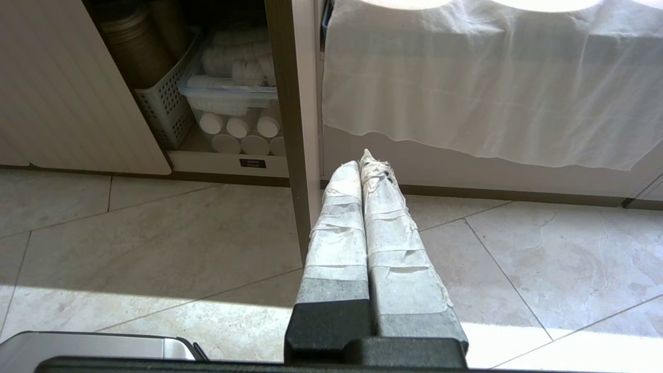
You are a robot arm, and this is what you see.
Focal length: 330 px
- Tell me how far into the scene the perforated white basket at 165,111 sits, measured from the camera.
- 87.5cm.
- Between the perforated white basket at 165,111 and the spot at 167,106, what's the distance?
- 1.4cm.
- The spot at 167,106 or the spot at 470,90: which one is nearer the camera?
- The spot at 470,90.
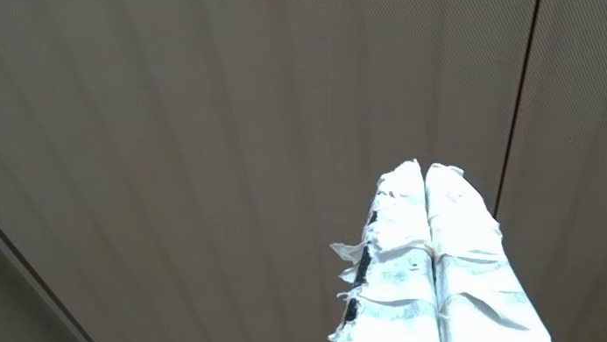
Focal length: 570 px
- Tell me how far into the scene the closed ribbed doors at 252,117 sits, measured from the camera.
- 38.9cm.
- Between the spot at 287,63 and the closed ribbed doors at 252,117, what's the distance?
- 5.1cm.
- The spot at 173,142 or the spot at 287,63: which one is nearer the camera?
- The spot at 287,63.
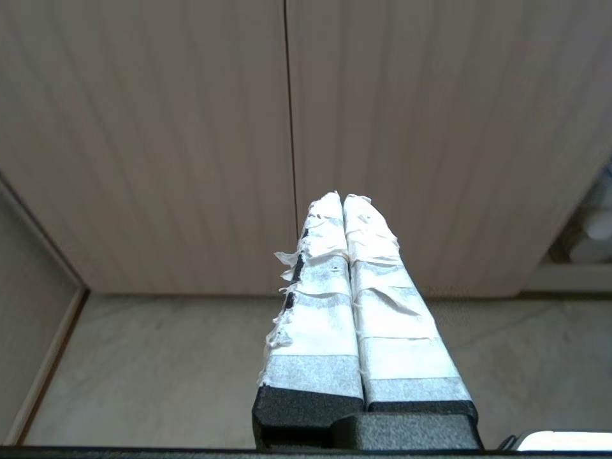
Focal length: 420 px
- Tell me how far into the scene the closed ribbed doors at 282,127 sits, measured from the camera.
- 51.8cm.
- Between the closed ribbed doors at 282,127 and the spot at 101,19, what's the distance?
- 22.0cm.
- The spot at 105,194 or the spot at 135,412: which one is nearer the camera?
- The spot at 105,194.
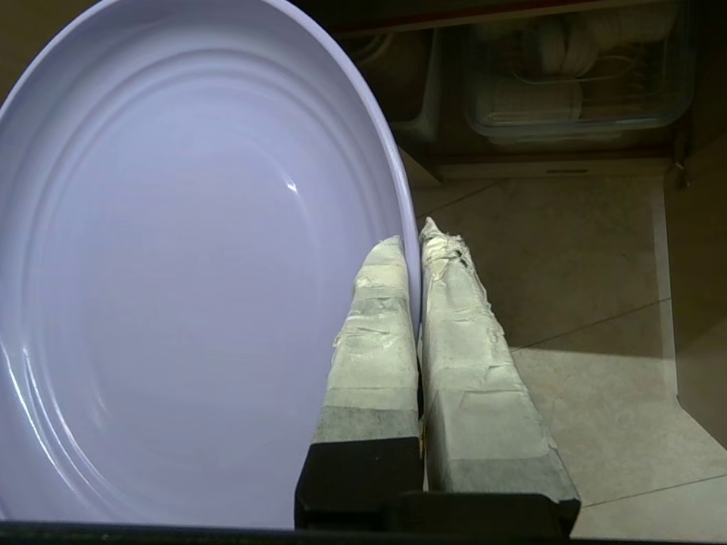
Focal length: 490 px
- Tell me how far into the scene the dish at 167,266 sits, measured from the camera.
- 18.3cm.
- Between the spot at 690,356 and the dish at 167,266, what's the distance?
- 83.1cm.
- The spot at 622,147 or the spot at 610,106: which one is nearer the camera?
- The spot at 610,106.
